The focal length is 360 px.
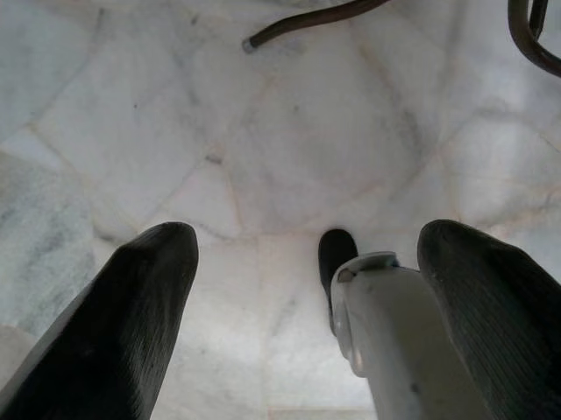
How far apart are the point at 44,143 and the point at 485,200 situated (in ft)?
2.829

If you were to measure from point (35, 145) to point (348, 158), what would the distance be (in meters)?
0.628

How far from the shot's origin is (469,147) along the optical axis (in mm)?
644

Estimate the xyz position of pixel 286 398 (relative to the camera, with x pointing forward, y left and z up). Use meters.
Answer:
(0.648, -0.008, -0.347)

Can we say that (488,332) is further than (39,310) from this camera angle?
No

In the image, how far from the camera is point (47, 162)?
2.339 feet

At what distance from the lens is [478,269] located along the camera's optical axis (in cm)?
7.4

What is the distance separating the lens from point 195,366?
2.181 ft

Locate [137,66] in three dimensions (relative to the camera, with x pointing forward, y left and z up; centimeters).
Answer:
(69.8, 28.6, 28.3)

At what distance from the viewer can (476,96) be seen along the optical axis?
0.645m

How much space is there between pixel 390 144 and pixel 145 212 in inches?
18.93

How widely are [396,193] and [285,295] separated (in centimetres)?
27.6

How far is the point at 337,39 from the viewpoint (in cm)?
66.4

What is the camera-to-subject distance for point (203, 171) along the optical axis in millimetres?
678

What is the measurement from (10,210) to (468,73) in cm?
93.4

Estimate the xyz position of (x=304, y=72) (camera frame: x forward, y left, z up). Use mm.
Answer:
(667, -43, 260)

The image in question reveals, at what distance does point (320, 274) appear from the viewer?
65.0cm

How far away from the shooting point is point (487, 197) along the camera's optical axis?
0.640m

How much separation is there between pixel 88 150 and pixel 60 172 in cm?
7.5

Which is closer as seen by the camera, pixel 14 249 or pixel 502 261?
pixel 502 261

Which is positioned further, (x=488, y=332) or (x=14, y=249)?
(x=14, y=249)
